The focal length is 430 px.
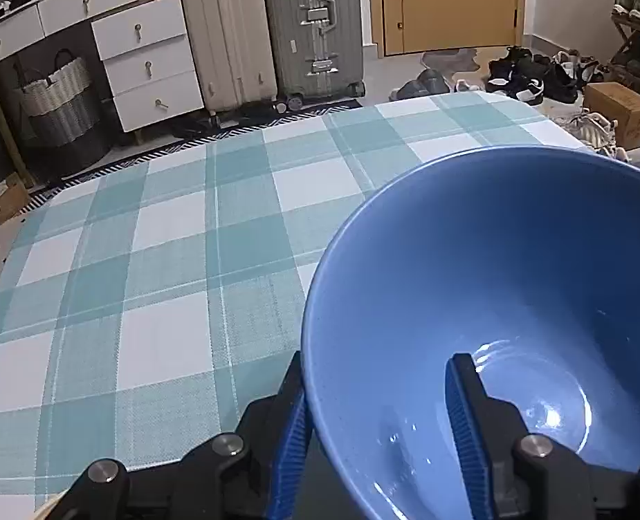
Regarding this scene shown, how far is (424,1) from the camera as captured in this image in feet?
7.71

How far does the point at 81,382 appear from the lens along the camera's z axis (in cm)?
35.3

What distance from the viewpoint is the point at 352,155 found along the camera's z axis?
0.56m

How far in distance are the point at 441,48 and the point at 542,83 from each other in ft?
3.50

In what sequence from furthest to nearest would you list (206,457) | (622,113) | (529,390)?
(622,113)
(529,390)
(206,457)

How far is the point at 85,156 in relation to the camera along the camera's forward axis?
180.9 centimetres

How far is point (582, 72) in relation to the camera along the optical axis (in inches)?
73.91

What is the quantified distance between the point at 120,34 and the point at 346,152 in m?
1.50

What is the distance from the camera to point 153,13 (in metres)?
1.44

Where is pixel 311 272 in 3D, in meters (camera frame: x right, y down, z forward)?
(-0.008, 0.012, 0.411)

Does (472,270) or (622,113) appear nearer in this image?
(472,270)

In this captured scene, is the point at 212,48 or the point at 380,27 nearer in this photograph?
the point at 212,48

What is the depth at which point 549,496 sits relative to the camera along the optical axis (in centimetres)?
6.0

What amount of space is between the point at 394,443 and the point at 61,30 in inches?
83.82

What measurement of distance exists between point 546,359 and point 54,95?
206.9 centimetres

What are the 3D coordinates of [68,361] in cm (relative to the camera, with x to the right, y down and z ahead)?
(-26.3, 10.4, 37.2)

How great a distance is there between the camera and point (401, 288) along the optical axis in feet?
0.57

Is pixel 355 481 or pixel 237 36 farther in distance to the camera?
pixel 237 36

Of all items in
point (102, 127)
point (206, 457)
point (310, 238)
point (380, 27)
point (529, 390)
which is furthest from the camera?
point (380, 27)

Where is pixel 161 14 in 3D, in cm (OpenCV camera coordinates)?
(-69.6, -99.5, 145.2)

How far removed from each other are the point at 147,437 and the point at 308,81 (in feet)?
5.83

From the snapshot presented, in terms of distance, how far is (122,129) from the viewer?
191.6 centimetres

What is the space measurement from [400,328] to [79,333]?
37.4 cm
